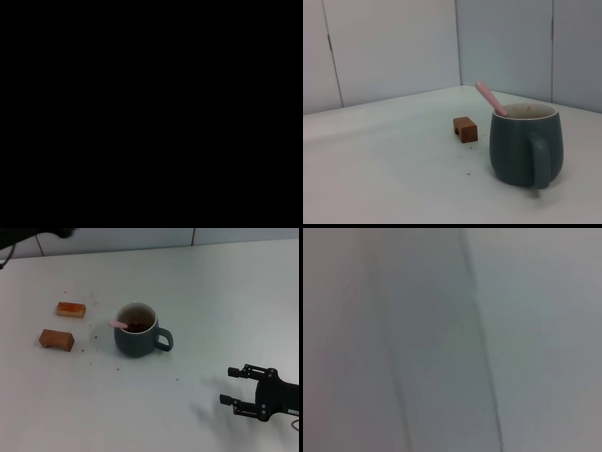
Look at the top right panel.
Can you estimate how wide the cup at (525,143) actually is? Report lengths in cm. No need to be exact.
8 centimeters

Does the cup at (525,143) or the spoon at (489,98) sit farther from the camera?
the spoon

